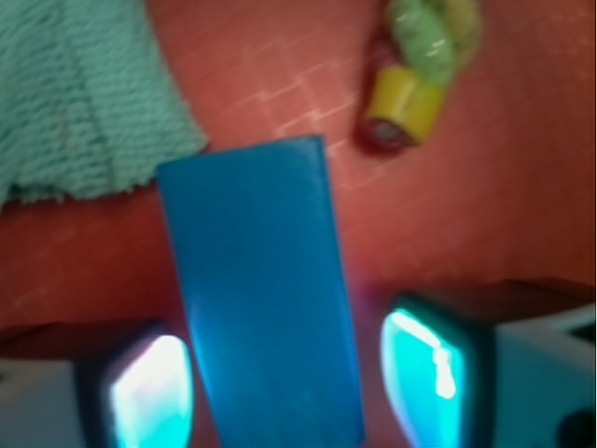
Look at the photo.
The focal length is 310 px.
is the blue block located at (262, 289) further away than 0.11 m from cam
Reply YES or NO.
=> NO
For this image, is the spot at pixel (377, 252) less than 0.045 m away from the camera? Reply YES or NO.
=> NO
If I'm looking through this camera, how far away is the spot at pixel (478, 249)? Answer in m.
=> about 0.072 m
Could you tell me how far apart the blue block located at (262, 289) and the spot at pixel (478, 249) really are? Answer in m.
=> about 0.055 m
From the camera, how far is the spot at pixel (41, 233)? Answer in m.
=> about 0.067 m
